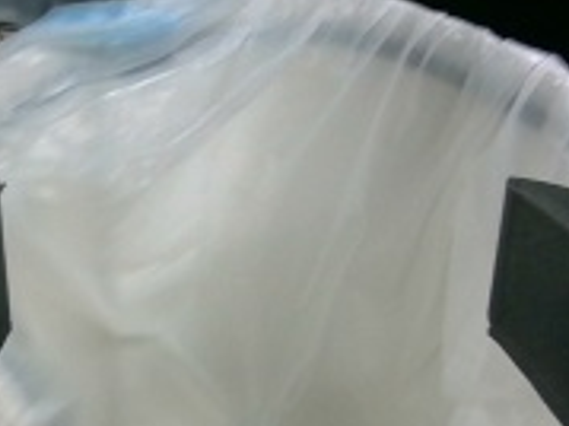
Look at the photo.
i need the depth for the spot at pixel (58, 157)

20.2 cm

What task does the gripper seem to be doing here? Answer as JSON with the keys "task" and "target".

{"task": "reaching over or into a bin, perhaps to drop something in", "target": "bin lined with a plastic bag"}

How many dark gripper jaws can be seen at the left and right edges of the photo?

There are two dark gripper jaws.

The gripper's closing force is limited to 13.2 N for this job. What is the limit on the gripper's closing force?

13.2 N

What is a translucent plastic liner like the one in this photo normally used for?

Holding trash and keeping the bin clean

